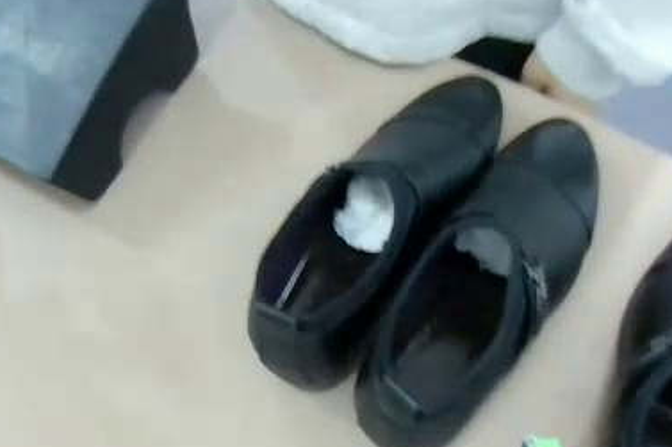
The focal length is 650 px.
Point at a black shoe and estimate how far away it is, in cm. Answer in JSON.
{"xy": [458, 321], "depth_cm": 40.3}
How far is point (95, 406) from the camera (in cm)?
43.5
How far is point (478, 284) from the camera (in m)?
0.403
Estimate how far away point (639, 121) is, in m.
1.457
